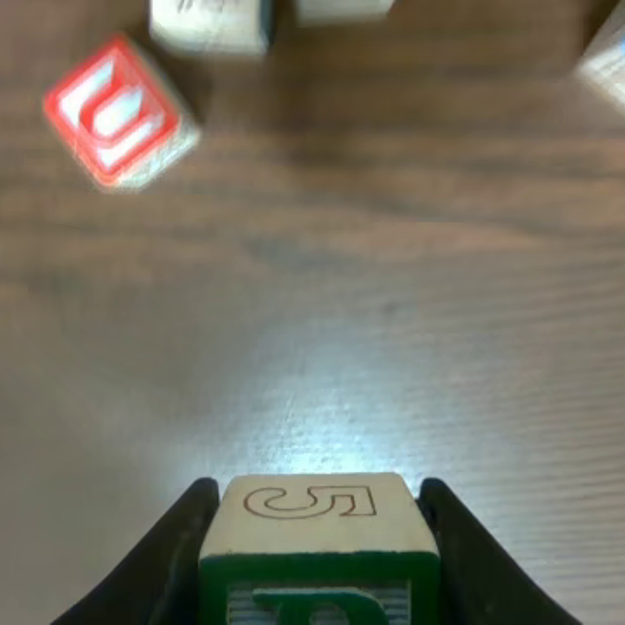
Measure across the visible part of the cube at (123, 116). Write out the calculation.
Actual span ≈ 3.3 cm
Edges: (75, 154), (165, 84)
Span in the image = √((165 - 75)² + (154 - 84)²) = 114 px
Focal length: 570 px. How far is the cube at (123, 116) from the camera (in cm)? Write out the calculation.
Distance from the camera = focal length × actual span / span in the image = 570 × 3.3 / 114 = 16.5 cm
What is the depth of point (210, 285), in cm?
19.9
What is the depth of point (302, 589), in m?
0.070
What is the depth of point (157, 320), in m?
0.203
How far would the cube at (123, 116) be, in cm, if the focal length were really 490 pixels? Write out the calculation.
Distance from the camera = focal length × actual span / span in the image = 490 × 3.3 / 114 = 14.2 cm
